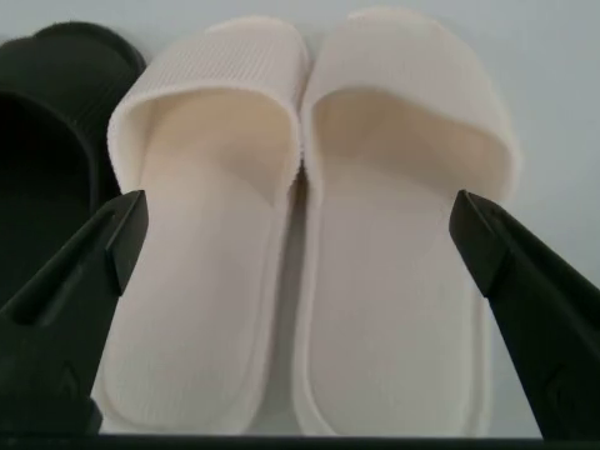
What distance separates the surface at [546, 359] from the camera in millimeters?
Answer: 86 millimetres.
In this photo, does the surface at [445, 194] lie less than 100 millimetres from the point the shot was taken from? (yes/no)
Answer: No.
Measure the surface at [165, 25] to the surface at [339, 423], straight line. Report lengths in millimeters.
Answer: 269 millimetres.
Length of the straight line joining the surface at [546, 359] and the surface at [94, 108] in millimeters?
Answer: 217 millimetres.
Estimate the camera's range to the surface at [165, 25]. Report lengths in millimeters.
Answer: 276 millimetres.
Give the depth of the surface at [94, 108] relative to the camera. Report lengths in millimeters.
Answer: 206 millimetres.
